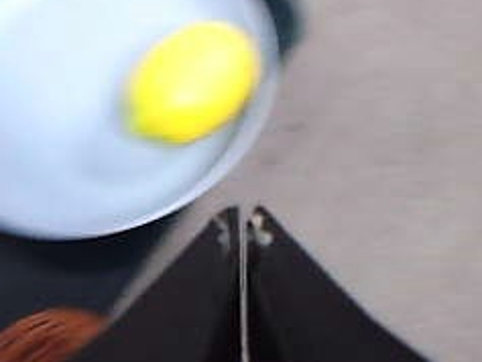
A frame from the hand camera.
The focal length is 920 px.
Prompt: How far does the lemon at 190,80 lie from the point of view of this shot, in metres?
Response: 0.483

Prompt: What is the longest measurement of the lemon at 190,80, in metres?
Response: 0.085

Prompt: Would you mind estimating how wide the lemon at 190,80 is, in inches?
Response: 2.2

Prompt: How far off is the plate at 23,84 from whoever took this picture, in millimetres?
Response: 547

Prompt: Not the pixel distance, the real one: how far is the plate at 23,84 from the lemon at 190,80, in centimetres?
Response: 12.1

